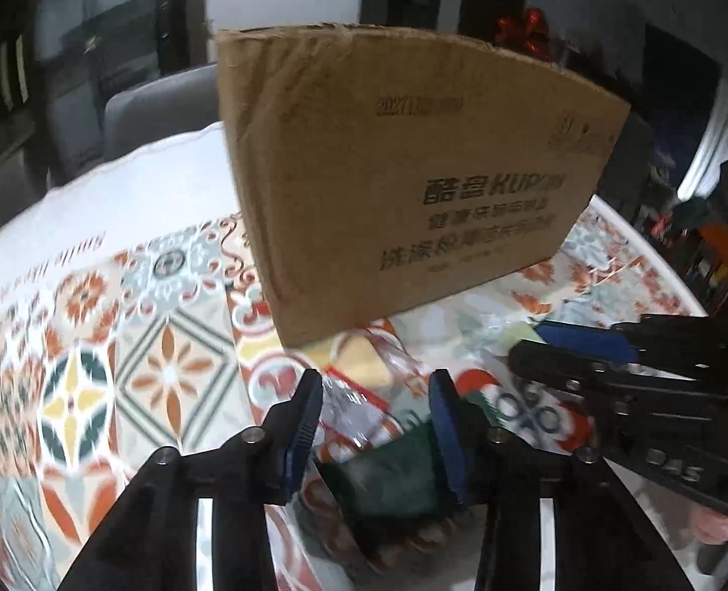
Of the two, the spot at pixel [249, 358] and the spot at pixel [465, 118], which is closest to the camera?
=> The spot at pixel [465, 118].
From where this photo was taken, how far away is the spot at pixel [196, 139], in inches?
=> 14.9 inches.
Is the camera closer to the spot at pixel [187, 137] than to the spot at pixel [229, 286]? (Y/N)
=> N.
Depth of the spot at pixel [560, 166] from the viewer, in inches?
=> 5.3 inches.
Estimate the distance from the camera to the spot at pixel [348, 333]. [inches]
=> 7.1 inches.
